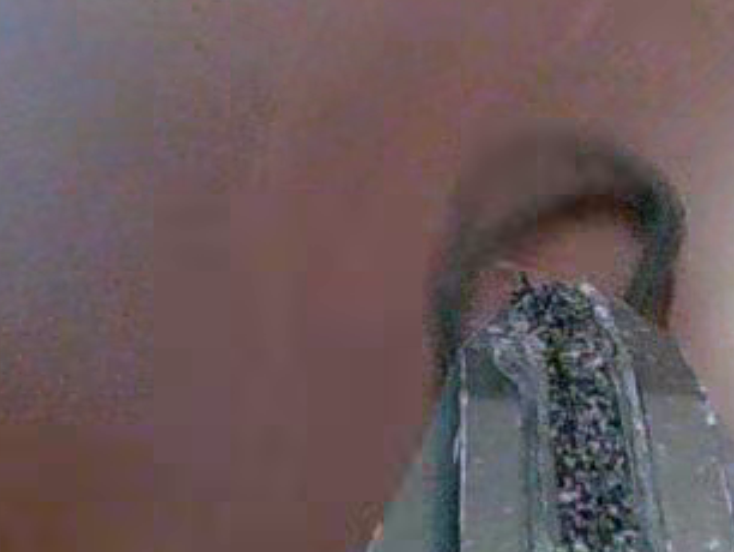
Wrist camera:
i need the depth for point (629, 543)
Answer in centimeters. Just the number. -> 7.3
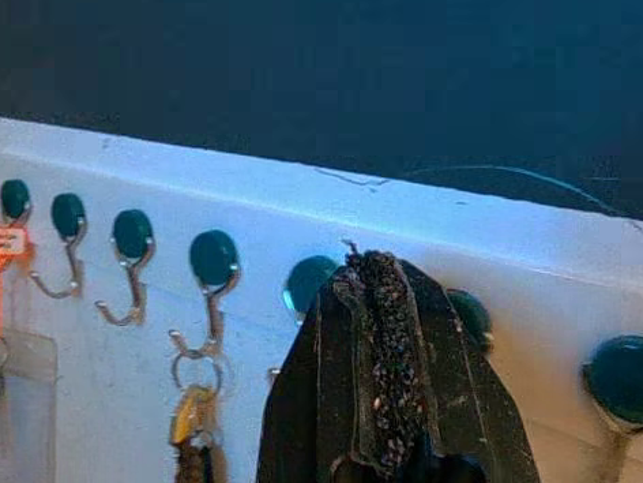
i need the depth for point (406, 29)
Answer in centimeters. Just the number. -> 14.7
